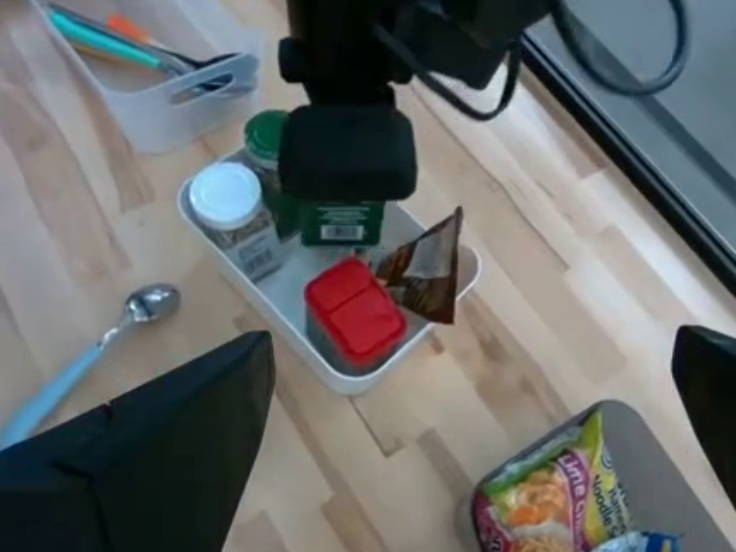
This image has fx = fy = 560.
Could you estimate how far pixel (122, 379) is from the camera in m? Answer: 0.428
whether pixel (38, 85) is farther from the viewer than pixel (379, 124) Answer: Yes
From this vantage point, how far off is pixel (463, 473) in m? Answer: 0.413
How far does the camera sit from pixel (650, 47) in m? Answer: 1.950
